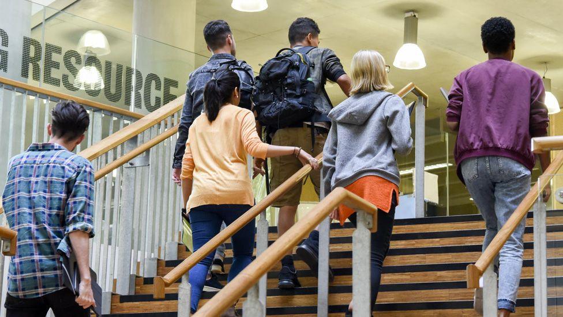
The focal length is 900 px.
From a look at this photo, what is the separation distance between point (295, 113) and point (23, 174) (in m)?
2.00

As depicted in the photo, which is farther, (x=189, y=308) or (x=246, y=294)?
(x=189, y=308)

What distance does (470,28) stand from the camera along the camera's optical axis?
43.0 ft

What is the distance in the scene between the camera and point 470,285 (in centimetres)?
382

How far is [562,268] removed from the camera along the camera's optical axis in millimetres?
3688

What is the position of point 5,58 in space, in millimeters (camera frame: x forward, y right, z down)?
(7680, -2361, -859)

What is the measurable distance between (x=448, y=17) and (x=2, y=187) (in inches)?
297

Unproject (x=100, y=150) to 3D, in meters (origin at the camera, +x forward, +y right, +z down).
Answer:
(5.91, -1.19, -0.05)

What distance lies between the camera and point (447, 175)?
11.3 metres

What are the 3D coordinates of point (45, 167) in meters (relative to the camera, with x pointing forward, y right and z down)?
(3.93, -1.03, 0.04)

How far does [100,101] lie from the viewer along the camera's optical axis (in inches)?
323

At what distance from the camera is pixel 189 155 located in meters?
5.15

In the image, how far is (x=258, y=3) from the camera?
9.01 meters

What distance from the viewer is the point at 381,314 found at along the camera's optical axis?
511 cm

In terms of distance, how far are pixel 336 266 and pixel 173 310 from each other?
1107mm

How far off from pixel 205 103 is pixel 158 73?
3815 mm

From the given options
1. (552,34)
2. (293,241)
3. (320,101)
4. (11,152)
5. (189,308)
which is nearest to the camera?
(293,241)

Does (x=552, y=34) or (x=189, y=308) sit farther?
(x=552, y=34)

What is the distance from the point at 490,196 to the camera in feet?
15.4

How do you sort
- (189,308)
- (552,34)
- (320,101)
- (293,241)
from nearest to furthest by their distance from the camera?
(293,241)
(189,308)
(320,101)
(552,34)

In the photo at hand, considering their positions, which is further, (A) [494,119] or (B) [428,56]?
(B) [428,56]

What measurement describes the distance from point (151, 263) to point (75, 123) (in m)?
2.75

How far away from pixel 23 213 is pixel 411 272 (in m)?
2.70
